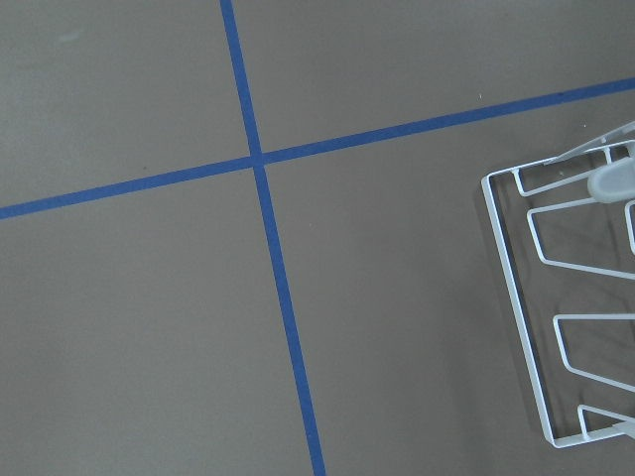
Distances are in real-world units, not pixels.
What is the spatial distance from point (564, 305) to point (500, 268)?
6.1 centimetres

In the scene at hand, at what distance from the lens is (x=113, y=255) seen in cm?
40.1

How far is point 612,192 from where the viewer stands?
9.21 inches

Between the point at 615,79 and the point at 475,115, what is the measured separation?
0.410ft

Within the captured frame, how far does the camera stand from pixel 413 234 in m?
0.40

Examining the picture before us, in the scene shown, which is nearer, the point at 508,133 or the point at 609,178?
the point at 609,178

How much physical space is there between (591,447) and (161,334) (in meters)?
0.38

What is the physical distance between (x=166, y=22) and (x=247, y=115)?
4.41 inches

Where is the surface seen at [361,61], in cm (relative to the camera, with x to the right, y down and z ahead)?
(3.9, -15.6, 40.3)

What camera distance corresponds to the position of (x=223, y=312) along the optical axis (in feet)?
1.30

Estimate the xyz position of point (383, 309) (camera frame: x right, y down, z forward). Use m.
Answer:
(0.056, 0.060, 0.392)

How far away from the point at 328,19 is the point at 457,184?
18.4cm

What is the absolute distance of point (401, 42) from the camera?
15.85 inches

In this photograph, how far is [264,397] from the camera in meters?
0.39

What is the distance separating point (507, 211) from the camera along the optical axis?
1.286ft

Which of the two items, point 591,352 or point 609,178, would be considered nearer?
point 609,178

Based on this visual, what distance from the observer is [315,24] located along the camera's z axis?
40.5cm

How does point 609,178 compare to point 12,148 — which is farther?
point 12,148

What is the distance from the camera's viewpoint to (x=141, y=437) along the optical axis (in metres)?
0.39

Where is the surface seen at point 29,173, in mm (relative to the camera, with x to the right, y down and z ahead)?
(-255, -59, 406)

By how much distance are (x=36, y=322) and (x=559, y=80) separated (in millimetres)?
500
